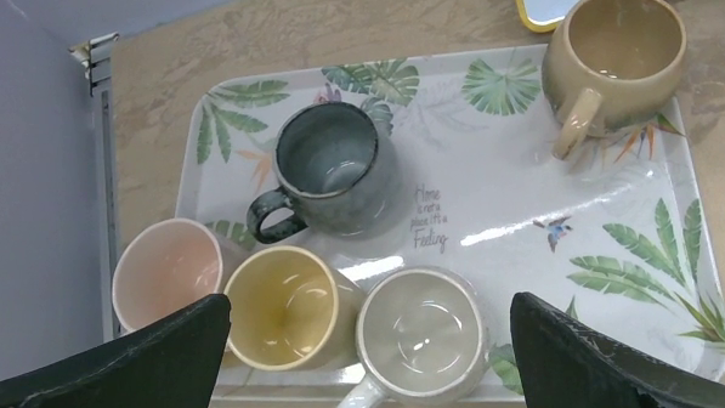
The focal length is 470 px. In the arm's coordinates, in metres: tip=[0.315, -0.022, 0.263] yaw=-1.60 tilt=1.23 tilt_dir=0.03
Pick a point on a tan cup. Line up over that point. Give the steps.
Tan cup: at (616, 51)
Where the gripper would land: (434, 371)
Gap right in the picture ≈ 0.166 m
Gap up in the picture ≈ 0.250 m
Picture right, in the arm's axes = (cos(yaw), sin(yaw)) = (cos(-1.60), sin(-1.60)) = (-0.029, -1.000)
Picture up, in the arm's axes = (-sin(yaw), cos(yaw)) = (1.000, -0.029)
Move = gap right × picture right + gap up × picture up = 0.166 × (-0.029, -1.000) + 0.250 × (1.000, -0.029) = (0.245, -0.173) m
New position = tip + move = (0.315, -0.022) + (0.245, -0.173) = (0.560, -0.195) m
Length of the move = √(0.245² + (-0.173)²) = 0.300 m
Lined up before the move (within 0.02 m)? 0.300 ≥ 0.02, so no
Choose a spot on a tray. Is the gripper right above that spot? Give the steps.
Tray: at (600, 232)
Where the gripper would land: (434, 371)
Gap right in the picture ≈ 0.138 m
Gap up in the picture ≈ 0.104 m
Picture right, in the arm's axes = (cos(yaw), sin(yaw)) = (cos(-1.60), sin(-1.60)) = (-0.029, -1.000)
Picture up, in the arm's axes = (-sin(yaw), cos(yaw)) = (1.000, -0.029)
Move = gap right × picture right + gap up × picture up = 0.138 × (-0.029, -1.000) + 0.104 × (1.000, -0.029) = (0.100, -0.141) m
New position = tip + move = (0.315, -0.022) + (0.100, -0.141) = (0.415, -0.163) m
Length of the move = √(0.100² + (-0.141)²) = 0.173 m
Lined up (within 0.02 m)? 0.173 ≥ 0.02, so no
